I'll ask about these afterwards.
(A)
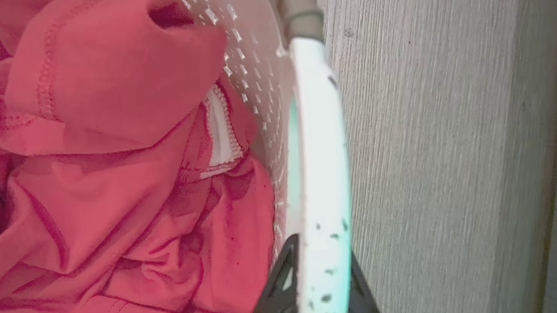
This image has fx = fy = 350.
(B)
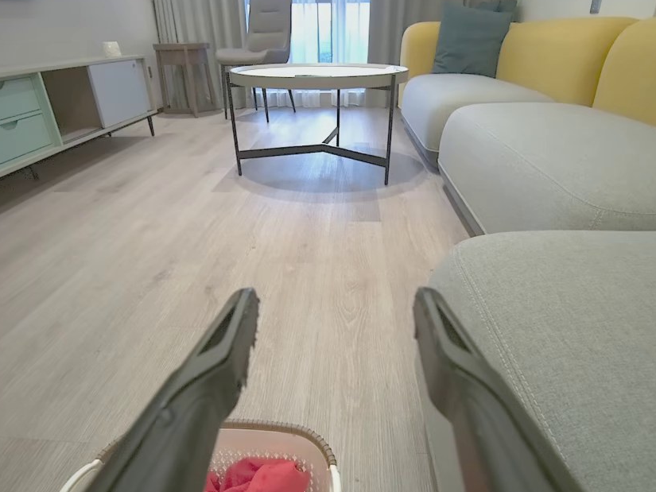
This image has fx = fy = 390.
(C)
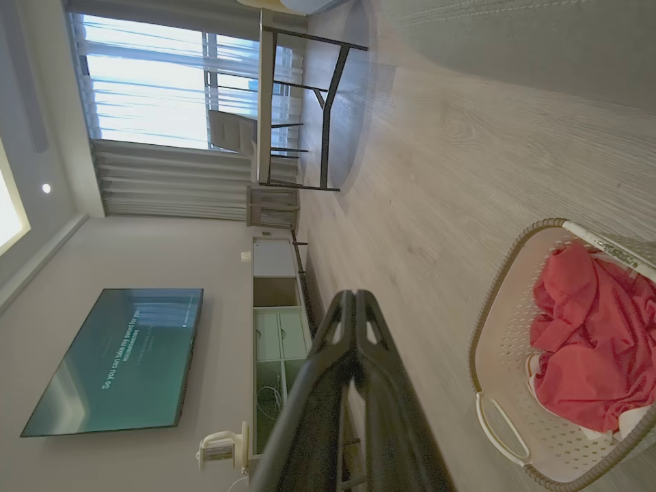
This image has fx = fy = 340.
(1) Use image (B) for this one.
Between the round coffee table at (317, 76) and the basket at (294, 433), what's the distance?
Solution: 56.5 inches
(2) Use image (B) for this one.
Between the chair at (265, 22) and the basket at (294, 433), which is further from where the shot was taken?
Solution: the chair
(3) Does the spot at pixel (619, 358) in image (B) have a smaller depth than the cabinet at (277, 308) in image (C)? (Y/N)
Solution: Y
